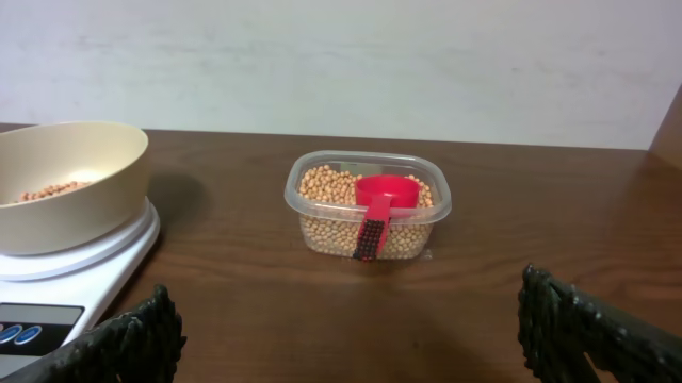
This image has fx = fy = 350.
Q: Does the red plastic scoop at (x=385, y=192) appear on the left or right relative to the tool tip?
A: right
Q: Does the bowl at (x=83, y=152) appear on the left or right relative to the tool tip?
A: left
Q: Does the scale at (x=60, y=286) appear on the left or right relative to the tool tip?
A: left
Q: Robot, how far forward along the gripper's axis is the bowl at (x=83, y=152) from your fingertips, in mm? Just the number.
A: 282
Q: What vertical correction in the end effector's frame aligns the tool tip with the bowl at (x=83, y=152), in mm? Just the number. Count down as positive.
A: 47
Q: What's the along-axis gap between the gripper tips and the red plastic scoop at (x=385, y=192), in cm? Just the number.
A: 24.6
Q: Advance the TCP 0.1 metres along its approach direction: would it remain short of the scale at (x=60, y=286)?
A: Yes
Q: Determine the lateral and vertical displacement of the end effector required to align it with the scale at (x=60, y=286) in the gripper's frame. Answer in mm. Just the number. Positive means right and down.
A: [-227, 117]
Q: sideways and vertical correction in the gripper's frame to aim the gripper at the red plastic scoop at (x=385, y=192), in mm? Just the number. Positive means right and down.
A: [46, 76]
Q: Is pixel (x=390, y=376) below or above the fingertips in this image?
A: Below
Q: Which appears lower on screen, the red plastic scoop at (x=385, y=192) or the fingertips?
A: The fingertips
